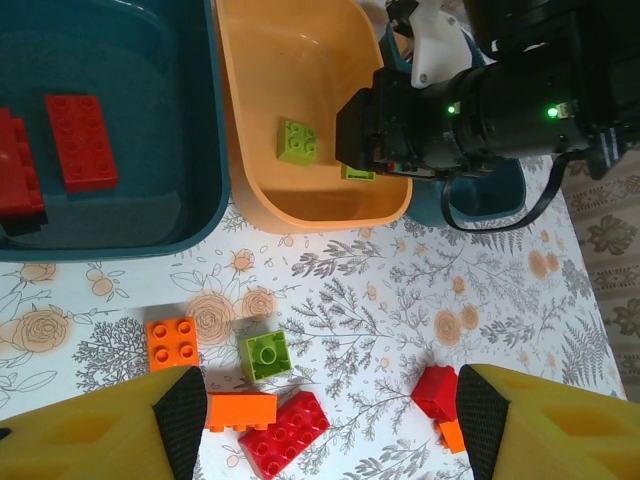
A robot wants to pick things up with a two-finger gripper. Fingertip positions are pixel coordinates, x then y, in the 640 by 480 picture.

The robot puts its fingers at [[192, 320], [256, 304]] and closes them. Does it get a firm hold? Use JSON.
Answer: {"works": false, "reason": "misses"}

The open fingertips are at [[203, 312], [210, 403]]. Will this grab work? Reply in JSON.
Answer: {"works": false, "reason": "misses"}

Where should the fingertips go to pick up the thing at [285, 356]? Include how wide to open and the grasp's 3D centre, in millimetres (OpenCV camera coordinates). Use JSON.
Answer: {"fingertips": [[226, 364], [290, 346]], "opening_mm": 54, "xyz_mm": [-50, 90, 307]}

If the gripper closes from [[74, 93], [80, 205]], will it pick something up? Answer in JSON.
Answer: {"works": true}

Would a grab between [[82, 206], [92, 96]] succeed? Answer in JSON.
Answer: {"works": true}

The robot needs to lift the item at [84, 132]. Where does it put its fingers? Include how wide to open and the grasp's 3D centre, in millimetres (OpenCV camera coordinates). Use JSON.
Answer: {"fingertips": [[53, 91], [105, 204]], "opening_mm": 89, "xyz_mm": [-174, -66, 275]}

